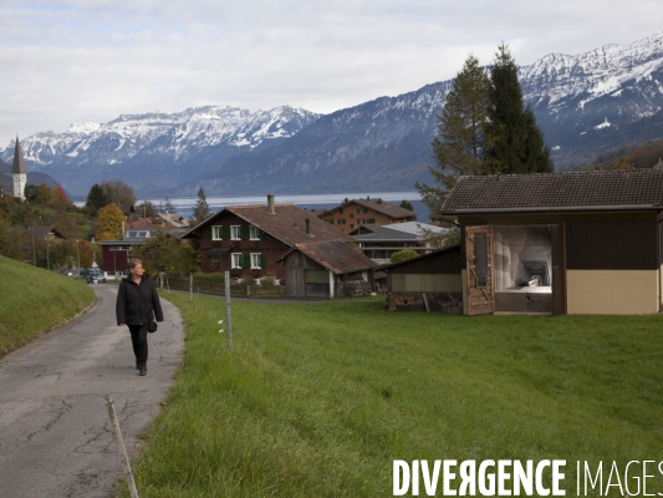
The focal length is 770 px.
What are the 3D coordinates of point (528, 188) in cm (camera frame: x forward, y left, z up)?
(2822, -723, 222)

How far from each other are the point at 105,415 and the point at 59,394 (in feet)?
5.46

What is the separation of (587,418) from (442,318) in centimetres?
1436

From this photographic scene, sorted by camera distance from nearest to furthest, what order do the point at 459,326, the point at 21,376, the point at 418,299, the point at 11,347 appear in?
1. the point at 21,376
2. the point at 11,347
3. the point at 459,326
4. the point at 418,299

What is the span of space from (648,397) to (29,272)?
917 inches

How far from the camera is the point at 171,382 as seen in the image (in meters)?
10.7

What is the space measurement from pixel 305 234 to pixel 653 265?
4158cm

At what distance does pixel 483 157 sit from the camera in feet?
152

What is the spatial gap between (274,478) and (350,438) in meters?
2.23

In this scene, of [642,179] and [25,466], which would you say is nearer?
[25,466]

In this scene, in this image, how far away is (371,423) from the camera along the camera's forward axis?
29.9 ft

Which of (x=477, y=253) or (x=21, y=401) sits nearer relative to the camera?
(x=21, y=401)

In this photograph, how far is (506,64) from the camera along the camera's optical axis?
46.8 metres

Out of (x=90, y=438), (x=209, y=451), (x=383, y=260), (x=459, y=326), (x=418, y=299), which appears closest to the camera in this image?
(x=209, y=451)

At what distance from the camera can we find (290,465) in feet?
22.2

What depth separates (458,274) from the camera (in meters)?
30.1

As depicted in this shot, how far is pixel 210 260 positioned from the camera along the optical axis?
216 ft

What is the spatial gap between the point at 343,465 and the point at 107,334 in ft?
39.4

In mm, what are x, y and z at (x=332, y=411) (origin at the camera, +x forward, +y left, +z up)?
(9282, -15, -1956)

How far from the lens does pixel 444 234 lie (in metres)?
46.9

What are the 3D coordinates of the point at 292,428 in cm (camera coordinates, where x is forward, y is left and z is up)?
(816, 41, -190)

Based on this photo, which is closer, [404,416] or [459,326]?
[404,416]

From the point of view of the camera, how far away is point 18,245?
7548cm
